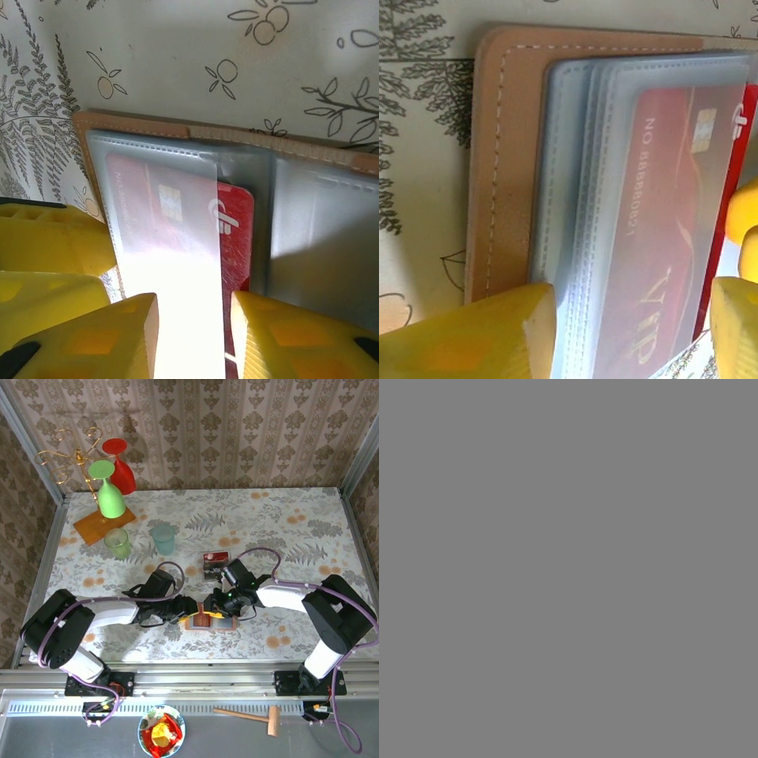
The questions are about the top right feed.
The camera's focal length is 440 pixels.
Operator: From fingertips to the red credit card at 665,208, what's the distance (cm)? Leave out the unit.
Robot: 2.4
